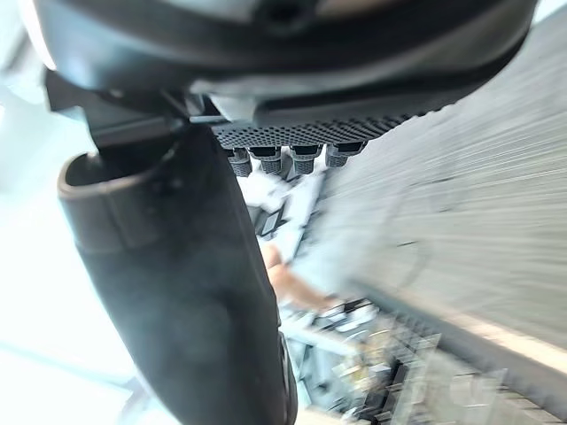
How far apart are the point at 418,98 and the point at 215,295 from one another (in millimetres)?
62

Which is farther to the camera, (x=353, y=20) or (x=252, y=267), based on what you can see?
(x=252, y=267)

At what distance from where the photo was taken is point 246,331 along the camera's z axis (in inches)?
2.63

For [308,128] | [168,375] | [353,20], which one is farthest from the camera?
[308,128]

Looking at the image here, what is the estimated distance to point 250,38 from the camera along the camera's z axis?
1.65 inches

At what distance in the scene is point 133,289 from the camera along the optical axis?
5.5 centimetres

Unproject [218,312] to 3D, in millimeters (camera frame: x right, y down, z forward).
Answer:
(-16, 22, 63)

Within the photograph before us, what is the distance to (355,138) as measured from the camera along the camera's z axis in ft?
0.300

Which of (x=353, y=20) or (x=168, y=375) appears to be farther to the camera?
(x=168, y=375)

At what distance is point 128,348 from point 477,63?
92 mm

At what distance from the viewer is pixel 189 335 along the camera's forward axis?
61 millimetres

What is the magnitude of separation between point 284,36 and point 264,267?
0.178ft

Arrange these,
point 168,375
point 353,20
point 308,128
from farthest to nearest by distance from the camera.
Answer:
point 308,128
point 168,375
point 353,20

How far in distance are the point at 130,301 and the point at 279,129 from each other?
5.8cm

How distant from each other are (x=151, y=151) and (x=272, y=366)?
6.3cm

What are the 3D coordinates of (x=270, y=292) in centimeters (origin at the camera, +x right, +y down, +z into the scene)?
(-0.5, 2.1, 7.6)

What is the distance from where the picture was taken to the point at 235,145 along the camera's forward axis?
102mm

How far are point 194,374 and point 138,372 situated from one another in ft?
0.040

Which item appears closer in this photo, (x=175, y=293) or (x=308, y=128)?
(x=175, y=293)

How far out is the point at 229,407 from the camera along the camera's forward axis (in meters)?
0.071

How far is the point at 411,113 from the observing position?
0.065 m

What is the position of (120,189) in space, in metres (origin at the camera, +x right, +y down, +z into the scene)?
(-0.030, -0.005, 0.049)

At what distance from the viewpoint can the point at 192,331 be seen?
6.1 cm
